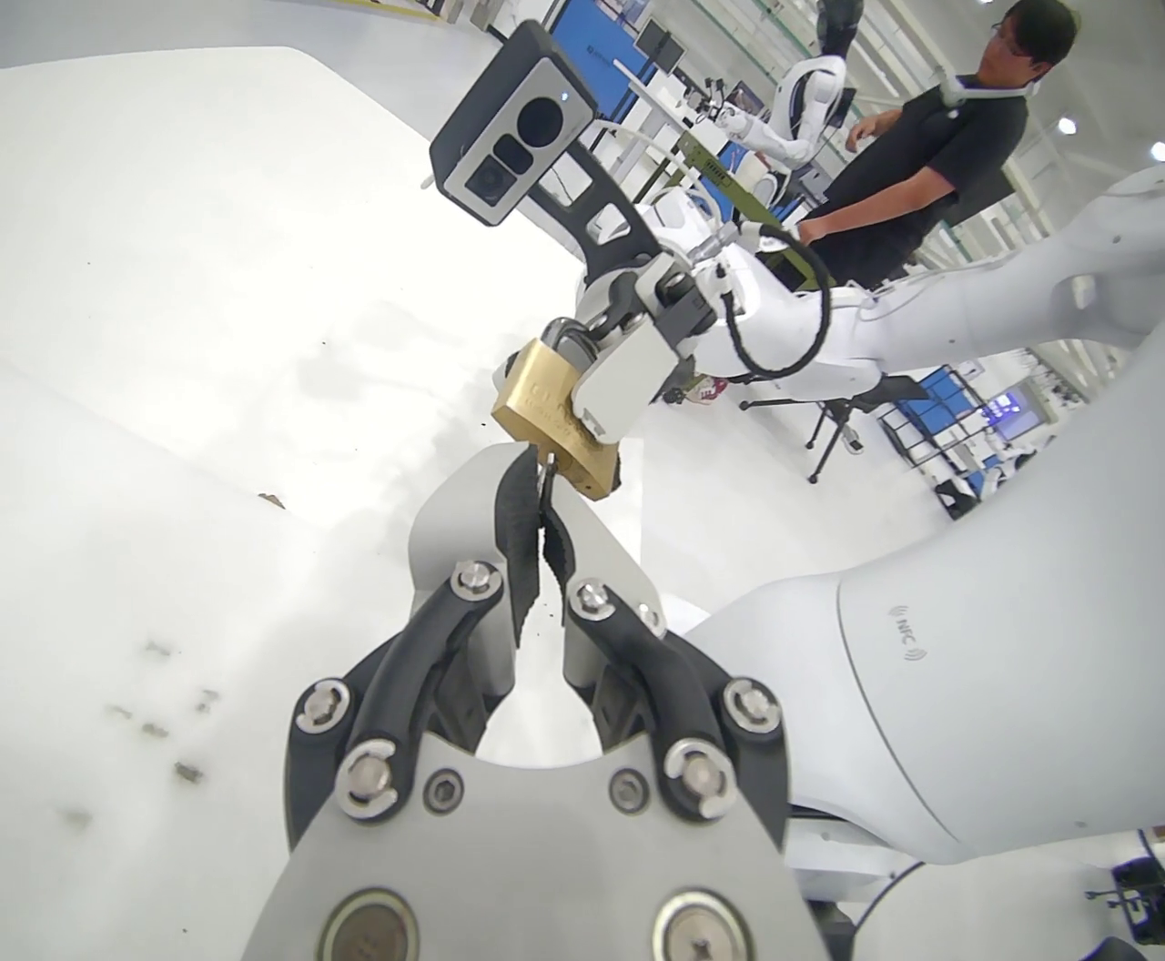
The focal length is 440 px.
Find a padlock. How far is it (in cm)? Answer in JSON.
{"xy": [542, 408], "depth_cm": 12.8}
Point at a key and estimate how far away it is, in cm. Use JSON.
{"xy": [546, 473], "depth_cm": 13.2}
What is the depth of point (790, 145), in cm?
183.7
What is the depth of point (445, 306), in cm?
38.7
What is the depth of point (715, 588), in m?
1.618
